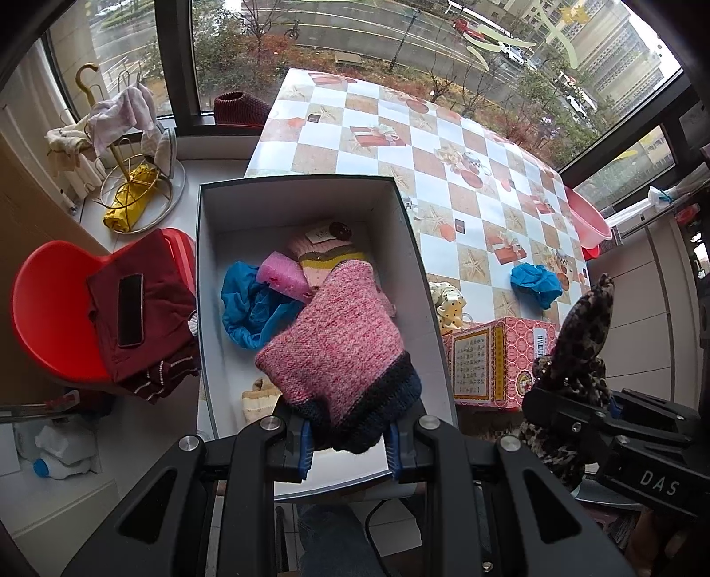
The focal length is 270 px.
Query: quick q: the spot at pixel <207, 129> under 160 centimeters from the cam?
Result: yes
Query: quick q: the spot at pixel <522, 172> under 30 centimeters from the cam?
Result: no
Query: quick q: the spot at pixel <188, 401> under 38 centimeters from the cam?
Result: no
